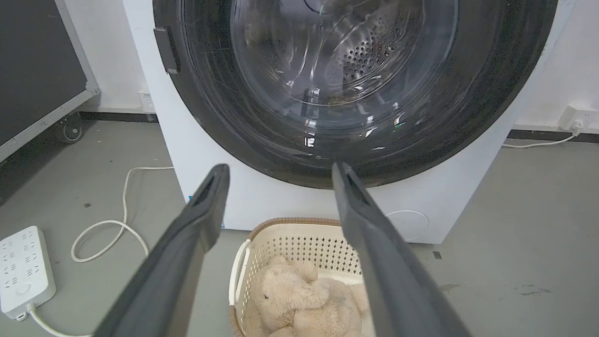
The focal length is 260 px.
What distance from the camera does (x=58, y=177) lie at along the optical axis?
0.838m

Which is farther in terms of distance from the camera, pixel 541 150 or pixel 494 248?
pixel 541 150

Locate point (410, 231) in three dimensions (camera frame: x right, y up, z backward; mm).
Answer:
(251, -143, -605)

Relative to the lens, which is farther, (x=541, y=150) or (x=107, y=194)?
(x=541, y=150)

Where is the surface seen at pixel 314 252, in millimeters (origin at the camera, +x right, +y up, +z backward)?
(29, -180, -562)

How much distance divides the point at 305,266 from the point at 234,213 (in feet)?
0.654

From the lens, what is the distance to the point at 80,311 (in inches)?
20.40

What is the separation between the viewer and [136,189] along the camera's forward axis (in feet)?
2.603

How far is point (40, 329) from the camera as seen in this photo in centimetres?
48.5

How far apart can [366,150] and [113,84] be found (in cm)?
111.4

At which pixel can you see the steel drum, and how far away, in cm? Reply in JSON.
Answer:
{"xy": [368, 57], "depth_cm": 40.0}

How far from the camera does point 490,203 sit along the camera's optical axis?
78.5cm

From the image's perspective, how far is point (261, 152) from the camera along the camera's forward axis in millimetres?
434

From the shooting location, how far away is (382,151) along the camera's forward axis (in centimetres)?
41.8

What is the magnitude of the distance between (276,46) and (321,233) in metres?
0.365

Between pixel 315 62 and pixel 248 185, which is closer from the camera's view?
pixel 315 62

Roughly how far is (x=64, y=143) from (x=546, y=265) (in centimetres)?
164.3

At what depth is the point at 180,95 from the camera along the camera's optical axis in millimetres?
386

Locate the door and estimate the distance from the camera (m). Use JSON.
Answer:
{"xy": [506, 78], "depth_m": 0.326}
